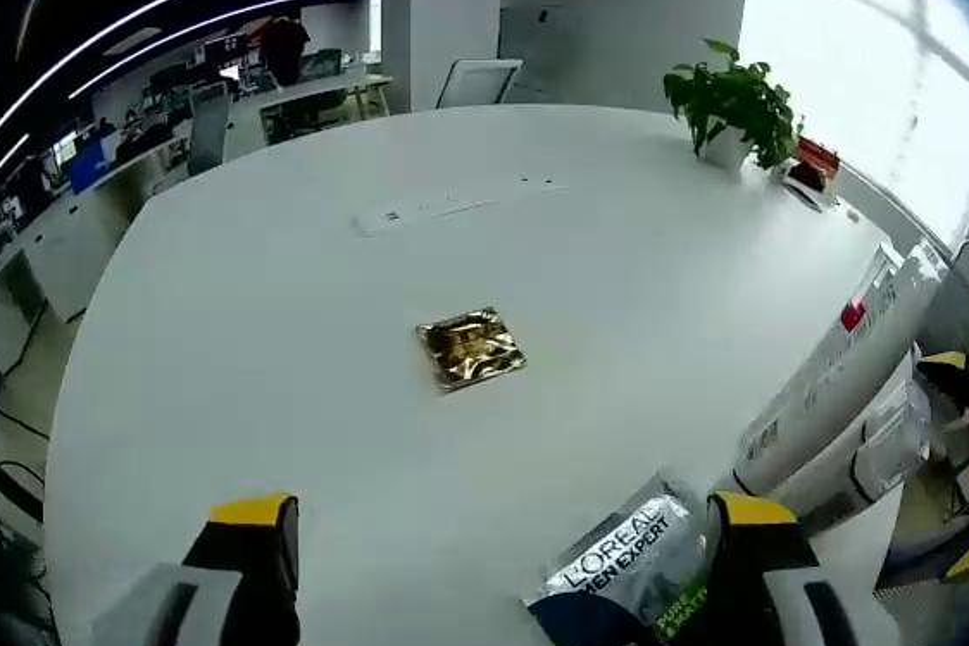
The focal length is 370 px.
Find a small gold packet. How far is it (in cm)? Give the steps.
Pixel: (473, 347)
Edge pixels: (433, 359), (509, 334)
Span in pixels = sqrt((509 - 433)^2 + (359 - 334)^2) = 80 px
Actual span ≈ 5.9 cm
Distance = focal length * actual span / span in pixels = 370 * 5.9 / 80 = 27.3 cm
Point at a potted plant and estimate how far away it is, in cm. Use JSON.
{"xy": [737, 114], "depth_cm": 57.6}
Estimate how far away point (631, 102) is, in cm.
217.0
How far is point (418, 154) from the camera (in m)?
0.556
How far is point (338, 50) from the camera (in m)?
2.635
